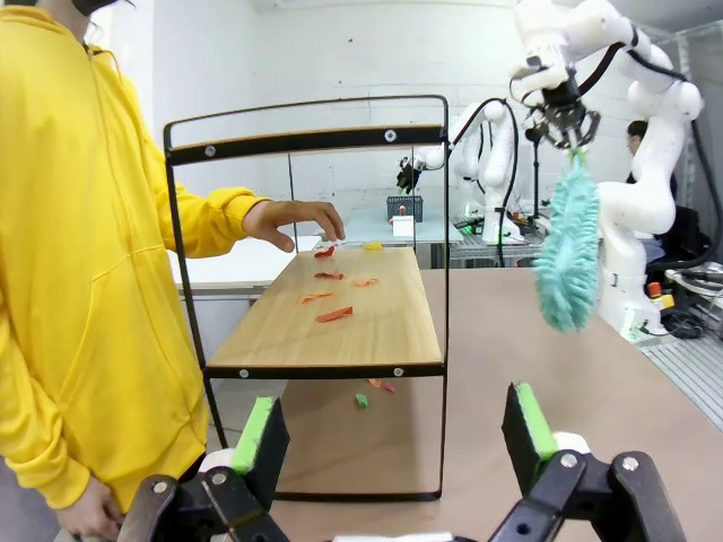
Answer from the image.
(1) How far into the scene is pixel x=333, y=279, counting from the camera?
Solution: It's roughly 0.533 m from the lens.
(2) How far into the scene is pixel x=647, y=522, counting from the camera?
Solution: It's roughly 0.068 m from the lens.
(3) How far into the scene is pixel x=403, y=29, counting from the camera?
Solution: It's roughly 3.063 m from the lens.
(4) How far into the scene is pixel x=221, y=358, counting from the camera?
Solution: It's roughly 0.336 m from the lens.
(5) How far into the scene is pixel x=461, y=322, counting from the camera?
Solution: It's roughly 0.769 m from the lens.
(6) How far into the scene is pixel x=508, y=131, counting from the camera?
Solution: It's roughly 1.789 m from the lens.
